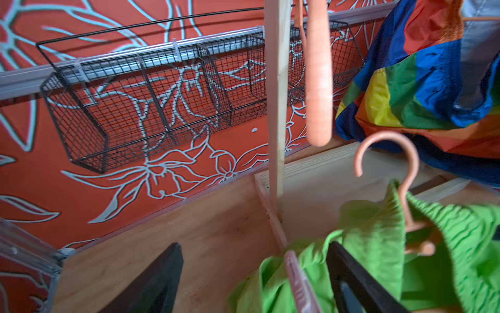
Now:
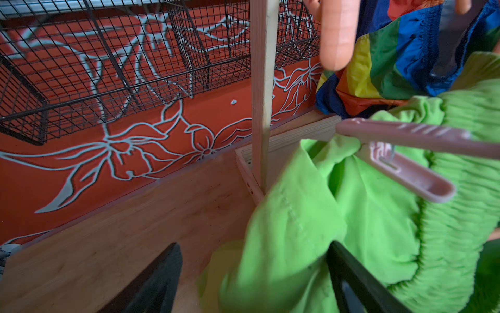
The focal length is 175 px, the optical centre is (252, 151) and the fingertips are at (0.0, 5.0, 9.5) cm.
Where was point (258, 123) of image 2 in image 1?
[273, 156]
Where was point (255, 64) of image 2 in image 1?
[270, 109]
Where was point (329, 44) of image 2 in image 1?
[312, 121]
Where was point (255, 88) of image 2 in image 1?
[270, 126]
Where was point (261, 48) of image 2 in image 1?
[274, 98]
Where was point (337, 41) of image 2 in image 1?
[317, 120]
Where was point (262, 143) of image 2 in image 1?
[277, 174]
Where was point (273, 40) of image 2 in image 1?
[284, 91]
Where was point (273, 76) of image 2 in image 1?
[285, 116]
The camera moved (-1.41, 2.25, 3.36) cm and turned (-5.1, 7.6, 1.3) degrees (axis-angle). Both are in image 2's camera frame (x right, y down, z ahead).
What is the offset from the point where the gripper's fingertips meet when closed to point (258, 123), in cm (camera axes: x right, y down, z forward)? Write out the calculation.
Same point in image 1: (273, 156)
Lens distortion: small, but non-square pixels can throw off triangulation
Depth by eye ≈ 30.6 cm
Right of the camera ≈ 1.0 cm
Down from the camera ≈ -4.6 cm
Offset = (right, down, depth) − fingertips = (1.0, -4.6, 30.6) − (0.0, 5.0, 9.5) = (1.0, -9.6, 21.1) cm
Between the fingers? no
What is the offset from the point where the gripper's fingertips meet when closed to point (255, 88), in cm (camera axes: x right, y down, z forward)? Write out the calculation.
Same point in image 1: (270, 126)
Lens distortion: small, but non-square pixels can throw off triangulation
Depth by eye ≈ 27.3 cm
Right of the camera ≈ 0.4 cm
Down from the camera ≈ -9.1 cm
Offset = (right, down, depth) − fingertips = (0.4, -9.1, 27.3) − (0.0, 5.0, 9.5) = (0.4, -14.1, 17.8) cm
Between the fingers? no
